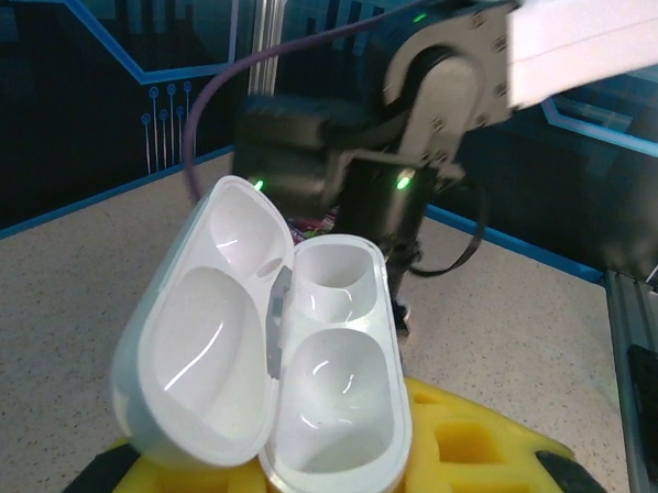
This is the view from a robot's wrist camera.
Query: I'm trying to tell which is farther from the camera, the spot at pixel (19,271) or the charging case @ (311,400). Answer in JSON.
Result: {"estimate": "spot at pixel (19,271)"}
Query: Is the spot at pixel (97,339) in excess of 30 centimetres from the lens? Answer in JSON.
Result: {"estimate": true}
Query: What's the depth of the spot at pixel (607,99) in this frame, in cm? Answer in JSON.
Result: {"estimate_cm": 63.2}
Query: is the spot at pixel (555,277) closer than 200 centimetres to the camera
Answer in JSON.
Result: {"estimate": true}
Query: I need the actual distance from the spot at pixel (58,420) to the charging case @ (311,400), not the on-screen one. [cm] Answer in JSON.
Result: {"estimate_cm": 36.6}
Query: What's the depth of the spot at pixel (58,420) in this frame, in cm? Answer in JSON.
Result: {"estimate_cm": 34.1}
Query: depth from camera for the spot at pixel (379,92)
[cm] Answer in JSON.
Result: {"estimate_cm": 22.3}
